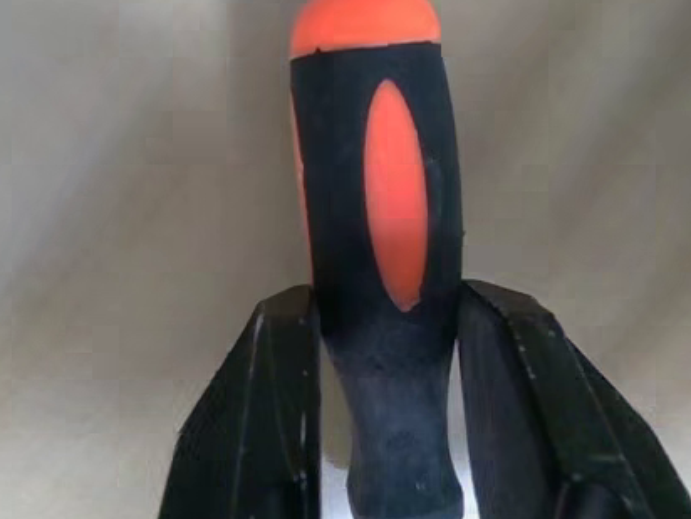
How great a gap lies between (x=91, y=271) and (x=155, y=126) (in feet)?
0.085

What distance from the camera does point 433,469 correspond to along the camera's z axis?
103 mm

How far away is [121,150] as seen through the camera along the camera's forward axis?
106 mm

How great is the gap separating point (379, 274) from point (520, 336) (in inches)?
0.84

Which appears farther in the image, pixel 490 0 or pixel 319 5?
pixel 490 0

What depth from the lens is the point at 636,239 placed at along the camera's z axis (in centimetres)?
11.6

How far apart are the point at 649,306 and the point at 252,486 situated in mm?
84

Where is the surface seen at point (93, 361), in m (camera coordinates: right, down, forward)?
(-0.042, 0.017, 0.110)

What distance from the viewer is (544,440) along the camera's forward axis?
0.068 m

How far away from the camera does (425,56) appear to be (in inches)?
3.46

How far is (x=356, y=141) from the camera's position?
3.45 inches

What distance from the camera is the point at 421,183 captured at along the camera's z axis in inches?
3.51

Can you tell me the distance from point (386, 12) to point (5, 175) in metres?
0.066

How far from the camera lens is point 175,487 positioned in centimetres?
6.5

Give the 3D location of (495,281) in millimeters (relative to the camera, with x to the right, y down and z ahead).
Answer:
(26, 4, 115)

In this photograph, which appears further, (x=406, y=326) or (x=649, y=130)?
(x=649, y=130)

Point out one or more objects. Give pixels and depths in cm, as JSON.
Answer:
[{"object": "orange-and-black screwdriver", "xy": [374, 246], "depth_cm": 9.0}]
